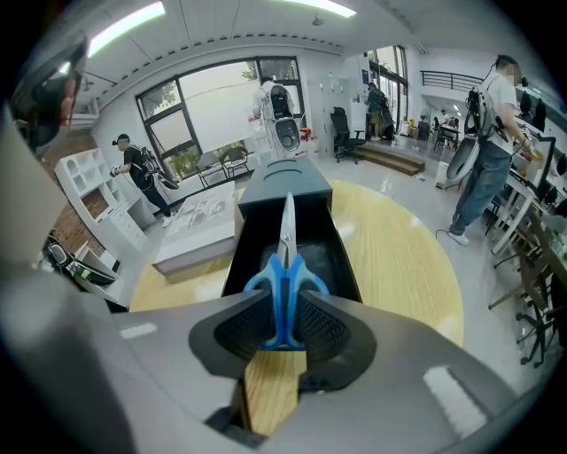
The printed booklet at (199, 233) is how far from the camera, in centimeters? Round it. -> 20 centimeters
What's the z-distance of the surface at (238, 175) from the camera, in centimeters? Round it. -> 267 centimeters
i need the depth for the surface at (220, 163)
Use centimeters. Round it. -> 243 centimeters
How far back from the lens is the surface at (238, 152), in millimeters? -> 2344 millimeters
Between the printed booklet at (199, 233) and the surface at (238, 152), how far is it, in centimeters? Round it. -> 268 centimeters
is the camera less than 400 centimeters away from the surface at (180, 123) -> Yep
